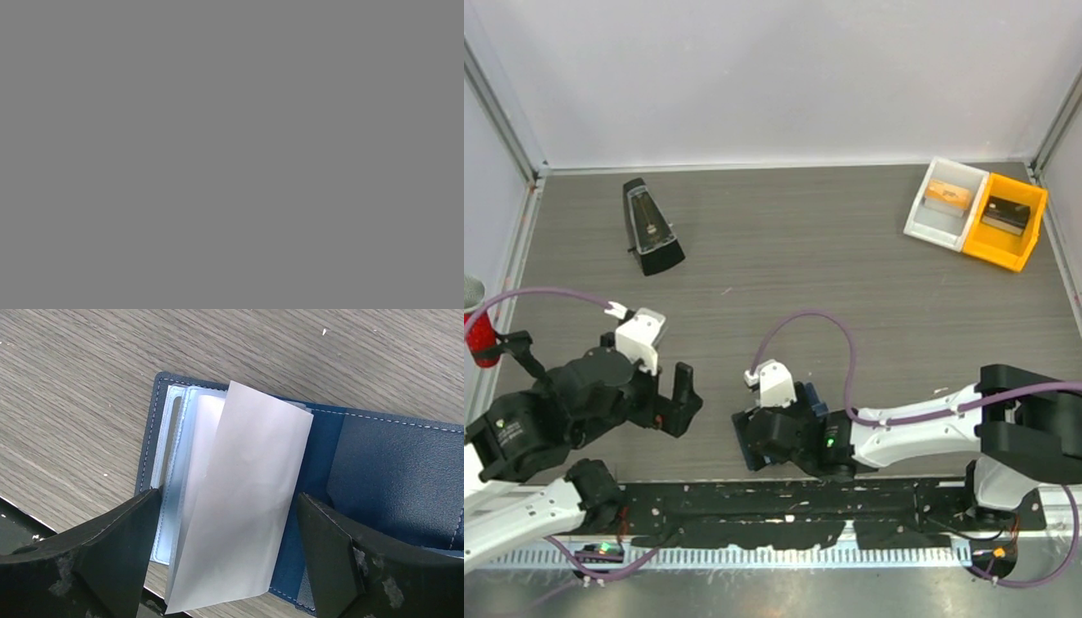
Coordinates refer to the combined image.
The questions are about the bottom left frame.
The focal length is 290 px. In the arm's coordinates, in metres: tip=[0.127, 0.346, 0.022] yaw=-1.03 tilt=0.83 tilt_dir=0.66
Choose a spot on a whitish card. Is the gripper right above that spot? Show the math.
Whitish card: at (246, 507)
Where the gripper would land: (224, 500)
Offset right in the image ≈ 0.013 m
Offset up in the image ≈ 0.000 m
Image right, in the arm's axes = (cos(yaw), sin(yaw)) = (cos(-1.03), sin(-1.03)) = (0.515, -0.857)
Image up, in the arm's axes = (-sin(yaw), cos(yaw)) = (0.857, 0.515)
Move = offset right × image right + offset up × image up = 0.013 × (0.515, -0.857) + 0.000 × (0.857, 0.515) = (0.007, -0.011) m
Goal = tip + move = (0.127, 0.346) + (0.007, -0.011) = (0.134, 0.335) m
Distance to move = √(0.007² + (-0.011)²) = 0.013 m
Lined up (within 0.02 m)? 0.013 < 0.02, so yes
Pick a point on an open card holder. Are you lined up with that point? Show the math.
Open card holder: at (402, 473)
Where the gripper would land: (224, 500)
Offset right in the image ≈ 0.080 m
Offset up in the image ≈ 0.016 m
Image right, in the arm's axes = (cos(yaw), sin(yaw)) = (cos(-1.03), sin(-1.03)) = (0.515, -0.857)
Image up, in the arm's axes = (-sin(yaw), cos(yaw)) = (0.857, 0.515)
Move = offset right × image right + offset up × image up = 0.080 × (0.515, -0.857) + 0.016 × (0.857, 0.515) = (0.055, -0.060) m
Goal = tip + move = (0.127, 0.346) + (0.055, -0.060) = (0.182, 0.286) m
Distance to move = √(0.055² + (-0.060)²) = 0.081 m
Lined up (within 0.02 m)? 0.081 ≥ 0.02, so no
